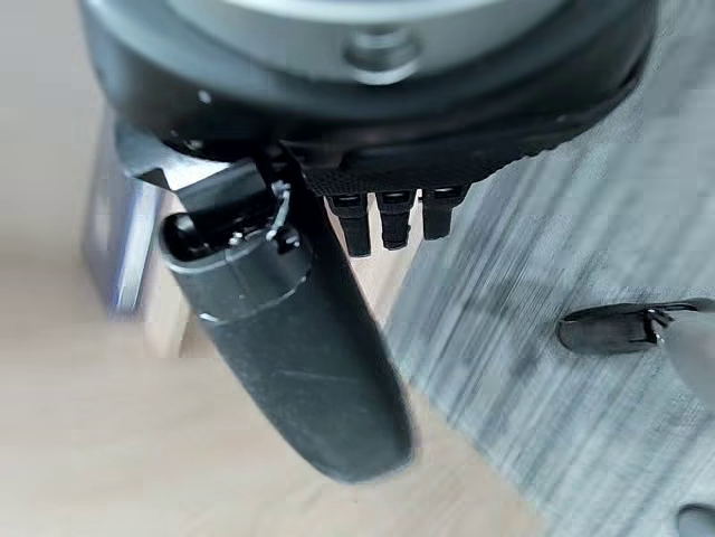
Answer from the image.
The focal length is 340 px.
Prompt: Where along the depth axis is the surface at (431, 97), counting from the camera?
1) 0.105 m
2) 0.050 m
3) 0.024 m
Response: 2)

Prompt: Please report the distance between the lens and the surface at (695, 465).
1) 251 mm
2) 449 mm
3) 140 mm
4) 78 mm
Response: 2)

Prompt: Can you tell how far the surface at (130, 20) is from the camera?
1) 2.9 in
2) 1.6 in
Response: 2)

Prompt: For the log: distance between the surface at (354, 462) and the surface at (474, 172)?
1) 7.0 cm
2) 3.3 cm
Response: 1)

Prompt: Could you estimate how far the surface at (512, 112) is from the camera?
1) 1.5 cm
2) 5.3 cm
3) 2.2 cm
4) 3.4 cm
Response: 2)

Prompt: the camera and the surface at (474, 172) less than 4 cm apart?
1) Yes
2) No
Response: 2)

